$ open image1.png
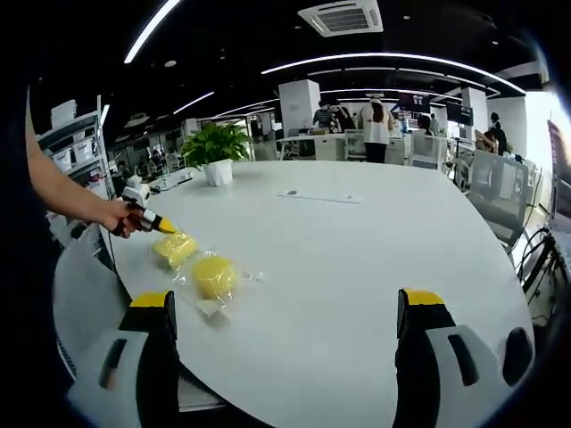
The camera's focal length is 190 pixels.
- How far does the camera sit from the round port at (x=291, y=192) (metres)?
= 0.69
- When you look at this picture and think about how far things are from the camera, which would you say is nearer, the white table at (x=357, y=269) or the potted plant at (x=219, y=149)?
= white table
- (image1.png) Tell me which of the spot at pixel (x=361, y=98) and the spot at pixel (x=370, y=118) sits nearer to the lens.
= spot at pixel (x=370, y=118)
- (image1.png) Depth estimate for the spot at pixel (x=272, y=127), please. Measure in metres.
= 6.11
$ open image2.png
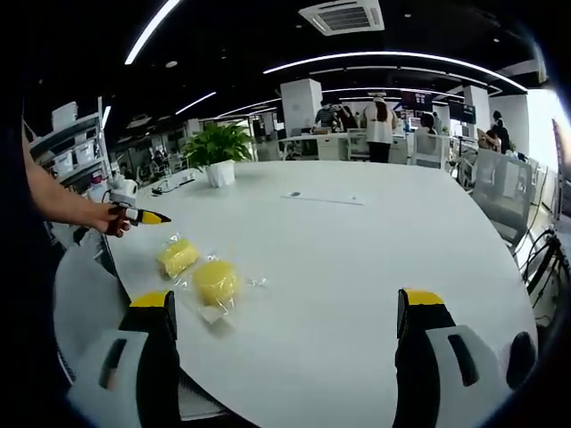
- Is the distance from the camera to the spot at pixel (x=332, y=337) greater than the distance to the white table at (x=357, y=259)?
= no
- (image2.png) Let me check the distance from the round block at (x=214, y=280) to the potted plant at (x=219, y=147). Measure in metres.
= 0.71
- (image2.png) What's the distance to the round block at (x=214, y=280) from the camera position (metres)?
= 0.27
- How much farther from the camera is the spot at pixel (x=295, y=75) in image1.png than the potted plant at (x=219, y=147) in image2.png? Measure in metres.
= 3.69
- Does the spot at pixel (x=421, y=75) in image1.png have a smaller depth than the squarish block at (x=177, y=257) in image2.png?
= no
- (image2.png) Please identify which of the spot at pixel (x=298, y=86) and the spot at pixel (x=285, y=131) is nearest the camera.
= spot at pixel (x=298, y=86)
